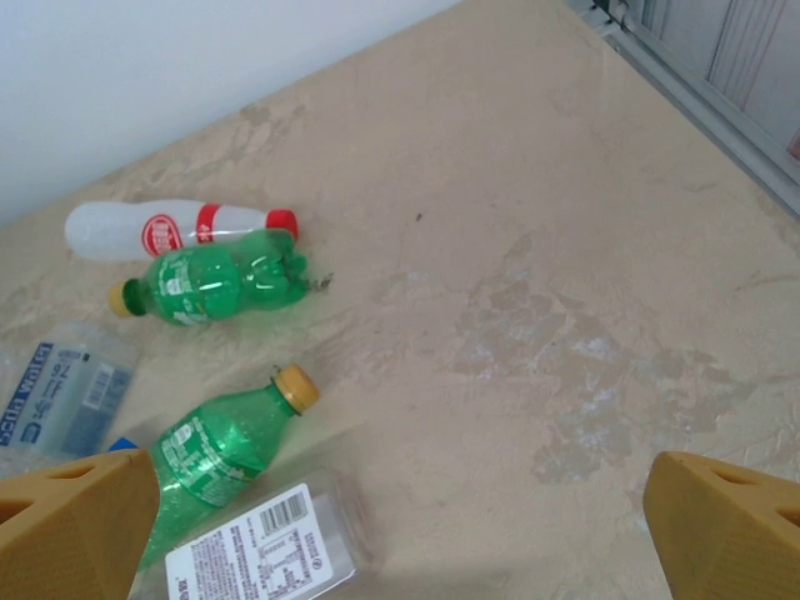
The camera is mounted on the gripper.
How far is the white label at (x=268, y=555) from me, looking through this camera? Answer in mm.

Approximately 265 millimeters.

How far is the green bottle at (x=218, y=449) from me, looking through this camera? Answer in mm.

Approximately 284 millimeters.

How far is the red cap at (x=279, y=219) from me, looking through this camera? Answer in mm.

Approximately 403 millimeters.

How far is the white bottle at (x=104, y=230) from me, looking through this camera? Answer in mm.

Approximately 426 millimeters.

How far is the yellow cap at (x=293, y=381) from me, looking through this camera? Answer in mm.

Approximately 310 millimeters.

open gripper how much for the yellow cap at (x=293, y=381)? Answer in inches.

0.7 inches or so.

